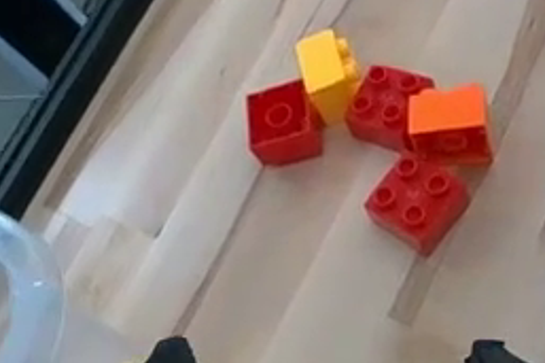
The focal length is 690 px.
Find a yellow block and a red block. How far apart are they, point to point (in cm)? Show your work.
Yellow block: at (331, 73), depth ~ 31.8 cm
Red block: at (420, 198), depth ~ 29.2 cm
Gap across the image ~ 7.0 cm
Depth gap = 31.8 - 29.2 = 2.6 cm
Straight-line distance = sqrt(gap across the image**2 + depth gap**2) = sqrt(7.0**2 + 2.6**2) = 7.5 cm
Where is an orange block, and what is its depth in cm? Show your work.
Location: (448, 113)
Edges: (410, 125), (488, 125)
Apparent span = 488 - 410 = 78 px
Actual span ~ 3.2 cm
Distance from the camera = focal length * actual span / apparent span = 690 * 3.2 / 78 = 28.3 cm
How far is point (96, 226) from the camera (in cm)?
38.2
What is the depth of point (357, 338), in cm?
30.1
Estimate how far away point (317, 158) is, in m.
0.343
